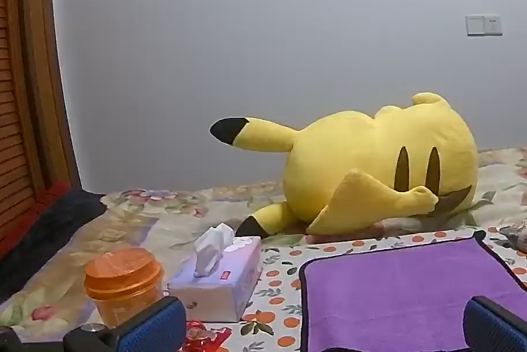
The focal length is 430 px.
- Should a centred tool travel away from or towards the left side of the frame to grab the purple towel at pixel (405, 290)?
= away from
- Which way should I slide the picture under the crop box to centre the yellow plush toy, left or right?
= left
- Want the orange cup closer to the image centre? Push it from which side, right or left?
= left
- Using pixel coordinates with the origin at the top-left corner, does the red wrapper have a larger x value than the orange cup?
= yes
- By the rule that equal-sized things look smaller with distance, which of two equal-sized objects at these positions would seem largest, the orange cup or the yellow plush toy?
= the orange cup
